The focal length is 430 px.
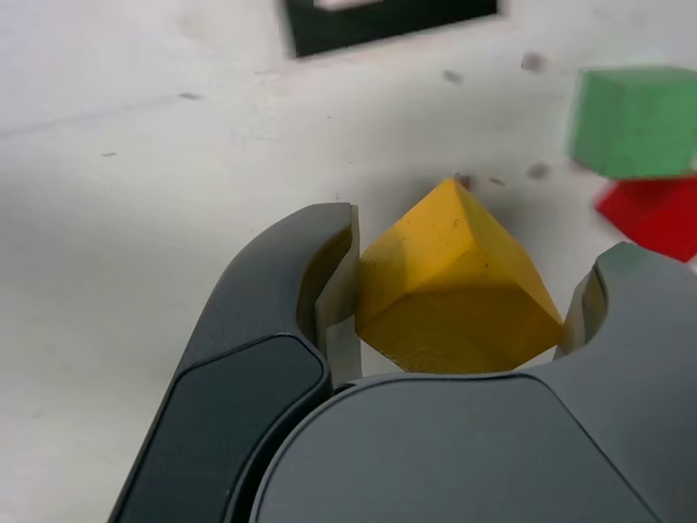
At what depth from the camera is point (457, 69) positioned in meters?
0.20

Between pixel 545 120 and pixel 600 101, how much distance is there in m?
0.03

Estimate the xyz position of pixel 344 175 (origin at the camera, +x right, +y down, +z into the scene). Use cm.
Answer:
(0.0, -4.6, 22.8)

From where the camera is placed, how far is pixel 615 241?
0.821ft

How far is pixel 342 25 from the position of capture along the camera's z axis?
19.0cm

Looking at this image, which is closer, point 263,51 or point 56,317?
point 263,51

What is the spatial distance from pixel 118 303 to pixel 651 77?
1.009 ft

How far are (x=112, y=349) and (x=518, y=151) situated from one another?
28.5 cm

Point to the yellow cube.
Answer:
[455,286]

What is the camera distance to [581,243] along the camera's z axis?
0.25 meters

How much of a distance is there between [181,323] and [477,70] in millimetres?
229

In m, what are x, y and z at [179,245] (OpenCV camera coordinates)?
(-0.097, -0.010, 0.249)

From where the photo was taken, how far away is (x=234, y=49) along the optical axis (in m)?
0.20

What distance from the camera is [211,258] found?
0.831 feet

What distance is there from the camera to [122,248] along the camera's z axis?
249 millimetres

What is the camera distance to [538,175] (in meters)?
0.23

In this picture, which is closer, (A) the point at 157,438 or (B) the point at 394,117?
(A) the point at 157,438

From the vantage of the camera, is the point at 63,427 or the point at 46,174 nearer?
the point at 46,174
